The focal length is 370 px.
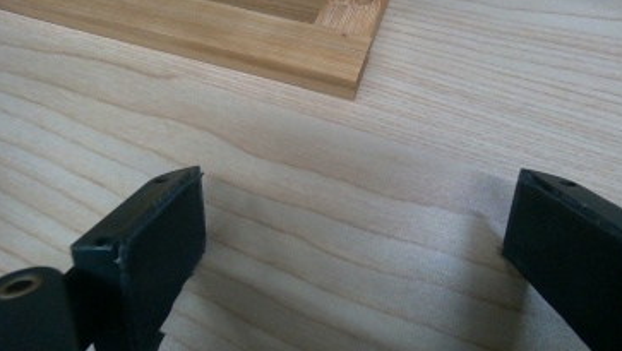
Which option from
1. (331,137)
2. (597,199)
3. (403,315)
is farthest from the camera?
(331,137)

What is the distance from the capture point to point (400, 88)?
124 mm

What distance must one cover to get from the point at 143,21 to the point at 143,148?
0.152 feet

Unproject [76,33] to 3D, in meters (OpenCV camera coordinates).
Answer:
(-0.086, -0.052, 0.137)

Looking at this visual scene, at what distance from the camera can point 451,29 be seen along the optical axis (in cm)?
13.5

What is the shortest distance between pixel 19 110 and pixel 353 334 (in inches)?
4.95

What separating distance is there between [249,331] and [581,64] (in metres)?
0.138

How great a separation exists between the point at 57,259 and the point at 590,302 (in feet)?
0.401

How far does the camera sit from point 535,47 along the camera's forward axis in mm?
131

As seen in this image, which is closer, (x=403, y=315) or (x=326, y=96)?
(x=403, y=315)

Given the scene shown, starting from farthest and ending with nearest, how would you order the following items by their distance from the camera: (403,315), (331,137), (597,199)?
1. (331,137)
2. (403,315)
3. (597,199)

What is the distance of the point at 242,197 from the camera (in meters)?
0.107

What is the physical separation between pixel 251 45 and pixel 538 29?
10.5 centimetres

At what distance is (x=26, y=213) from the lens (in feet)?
0.346

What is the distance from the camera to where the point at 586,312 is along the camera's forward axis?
0.215 feet

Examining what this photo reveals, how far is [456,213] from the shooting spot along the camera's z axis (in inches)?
4.06

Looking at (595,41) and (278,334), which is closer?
(278,334)

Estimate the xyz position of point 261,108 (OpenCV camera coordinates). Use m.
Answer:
(-0.016, -0.022, 0.121)

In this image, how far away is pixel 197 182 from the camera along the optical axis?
0.086 m

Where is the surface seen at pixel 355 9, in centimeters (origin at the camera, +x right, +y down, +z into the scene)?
(1.5, -5.7, 12.7)

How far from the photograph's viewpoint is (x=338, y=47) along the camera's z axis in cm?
11.9

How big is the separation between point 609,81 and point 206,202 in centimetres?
13.8
